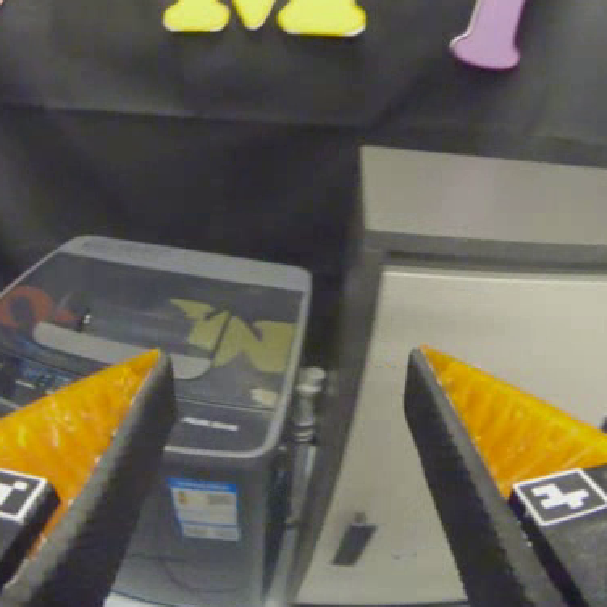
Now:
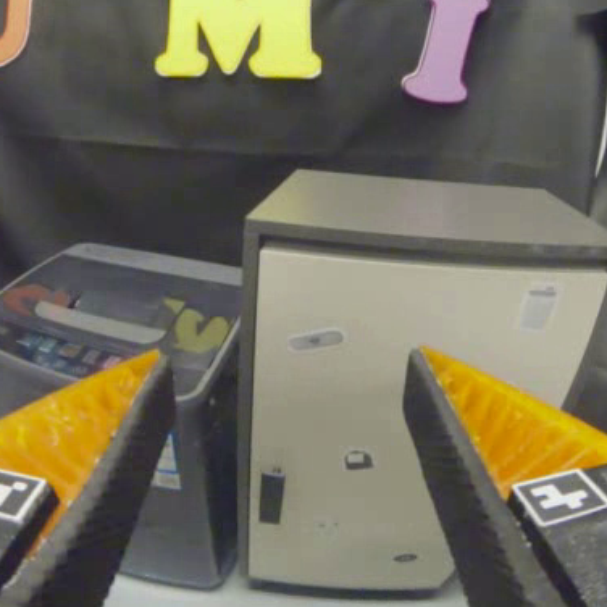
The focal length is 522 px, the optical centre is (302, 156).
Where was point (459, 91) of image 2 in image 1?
[511, 56]
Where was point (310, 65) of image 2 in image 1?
[352, 20]
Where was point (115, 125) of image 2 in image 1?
[113, 89]
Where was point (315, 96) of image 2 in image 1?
[355, 56]
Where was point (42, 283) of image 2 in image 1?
[44, 287]
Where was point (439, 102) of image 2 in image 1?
[490, 68]
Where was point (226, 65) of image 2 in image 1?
[251, 19]
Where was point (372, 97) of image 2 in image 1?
[417, 60]
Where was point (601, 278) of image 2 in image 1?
out of view
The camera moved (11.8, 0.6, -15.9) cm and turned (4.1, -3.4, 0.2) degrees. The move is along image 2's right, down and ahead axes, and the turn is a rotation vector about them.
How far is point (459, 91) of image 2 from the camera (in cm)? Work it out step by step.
In image 1: (511, 56)
Lens distortion: too large to triangulate
Depth by eye ≈ 103.1 cm
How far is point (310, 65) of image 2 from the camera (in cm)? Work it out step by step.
In image 1: (352, 20)
Lens distortion: too large to triangulate
Depth by eye ≈ 104.1 cm
